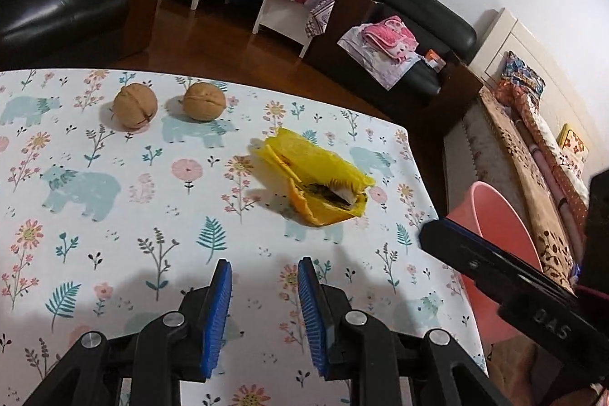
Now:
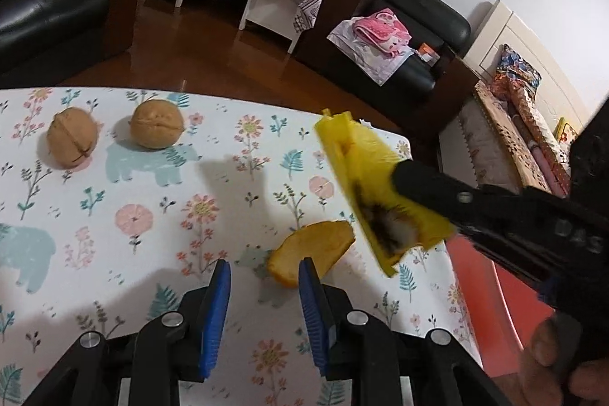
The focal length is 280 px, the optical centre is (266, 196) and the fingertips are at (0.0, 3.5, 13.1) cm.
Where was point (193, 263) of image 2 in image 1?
[234, 204]
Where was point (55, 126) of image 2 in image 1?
[123, 95]
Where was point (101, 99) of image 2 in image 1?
[154, 81]
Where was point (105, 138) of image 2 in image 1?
[160, 111]
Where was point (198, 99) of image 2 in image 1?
[234, 86]
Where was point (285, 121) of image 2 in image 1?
[302, 107]
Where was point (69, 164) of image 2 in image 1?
[132, 126]
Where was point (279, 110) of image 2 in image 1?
[298, 99]
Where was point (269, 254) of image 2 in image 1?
[293, 202]
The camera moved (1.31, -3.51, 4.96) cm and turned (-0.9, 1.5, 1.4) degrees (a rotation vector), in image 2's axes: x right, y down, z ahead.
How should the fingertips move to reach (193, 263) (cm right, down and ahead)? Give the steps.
Match in image 1: (234, 204)
Lens distortion: small
With the camera's turn undone = (234, 204) rotated by (0.9, -1.5, -1.4) degrees = (227, 200)
Shift in y = 200 - 263 = -63 px
Pixels from centre = 200 - 196 = 4 px
Depth = (focal length * move down - pixels from centre * move ahead) / shift = (280 * (-3.51) - 4 * 4.96) / (-63) = (-982.8 - 19.84) / (-63) = -1002.64 / (-63) = 15.9 cm
Right of the camera: about -4.3 cm
Down from the camera: about 4.0 cm
From the fingertips = (right, down, depth) - fingertips = (-4.3, 4.0, 15.9) - (0.0, 3.5, 13.1) = (-4.3, 0.5, 2.8) cm
Between the fingers? no
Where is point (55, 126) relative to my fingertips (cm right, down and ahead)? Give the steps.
Match in image 1: (123, 95)
Lens distortion: too large to triangulate
Estimated depth: about 13.1 cm
Right of the camera: about -12.9 cm
Down from the camera: about -4.3 cm
From the fingertips = (right, down, depth) - fingertips = (-12.9, -4.3, 13.1) - (0.0, 3.5, 13.1) = (-12.9, -7.8, 0.0) cm
Between the fingers? no
